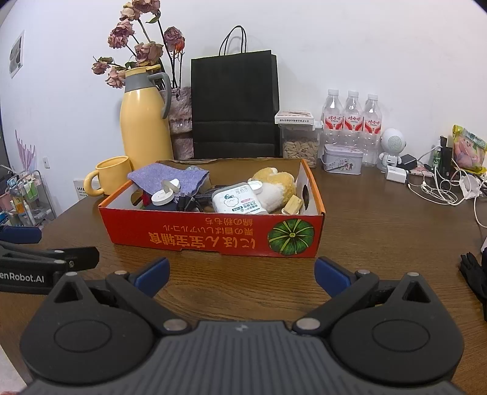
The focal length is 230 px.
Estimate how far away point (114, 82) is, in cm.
51.1
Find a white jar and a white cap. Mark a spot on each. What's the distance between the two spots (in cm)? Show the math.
White jar: at (237, 199), depth ~ 32.1 cm
White cap: at (163, 197), depth ~ 35.9 cm
Difference in the image plane ~ 12.4 cm
Depth difference = 35.9 - 32.1 = 3.8 cm
Total distance = sqrt(difference in the image plane**2 + depth difference**2) = sqrt(12.4**2 + 3.8**2) = 13.0 cm
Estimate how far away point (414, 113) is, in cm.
51.5
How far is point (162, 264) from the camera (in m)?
0.113
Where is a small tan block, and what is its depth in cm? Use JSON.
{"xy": [292, 205], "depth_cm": 37.3}
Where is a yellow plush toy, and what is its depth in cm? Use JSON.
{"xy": [274, 185], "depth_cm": 38.4}
